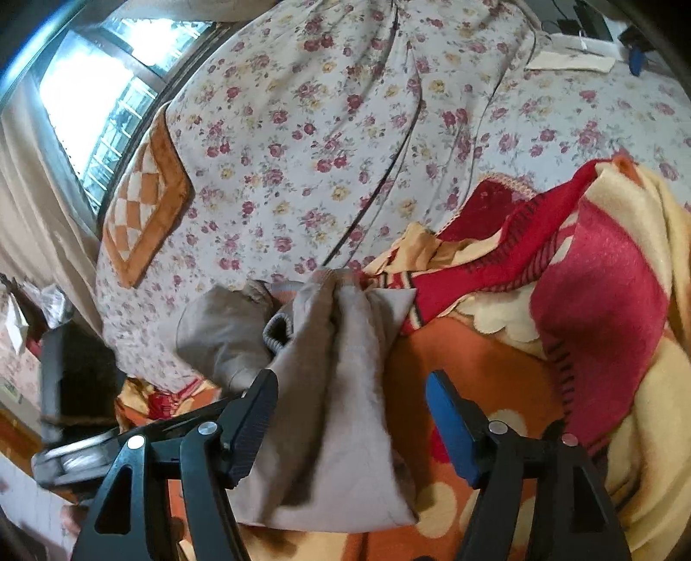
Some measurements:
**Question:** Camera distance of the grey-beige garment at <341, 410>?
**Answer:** About 17.2 cm

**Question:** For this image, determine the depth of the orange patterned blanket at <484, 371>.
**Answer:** About 18.0 cm

